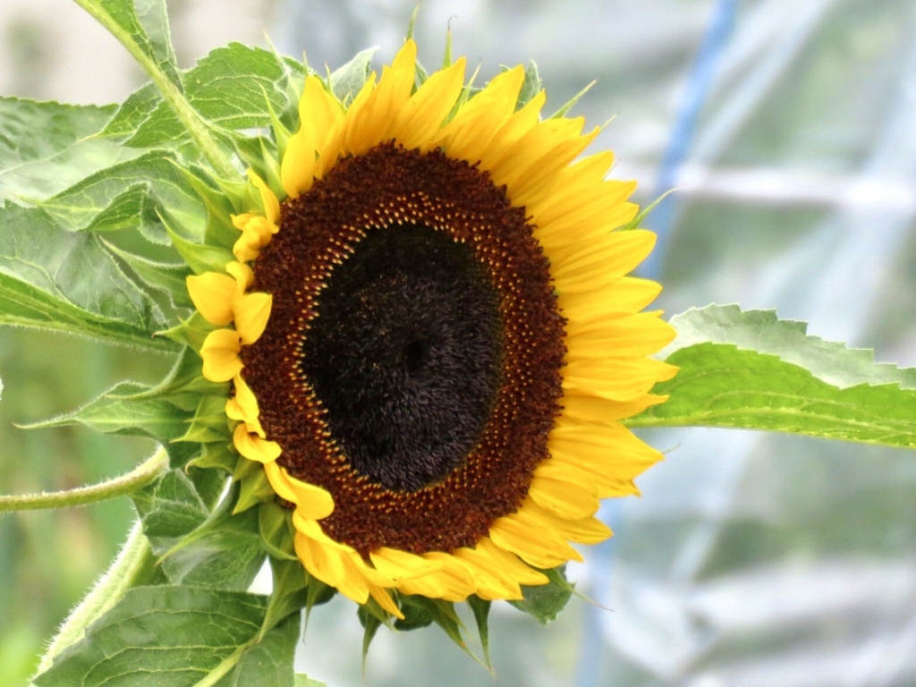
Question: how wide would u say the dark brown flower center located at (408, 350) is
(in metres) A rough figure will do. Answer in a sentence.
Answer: The dark brown flower center located at (408, 350) is approximately 0.14 m in width.

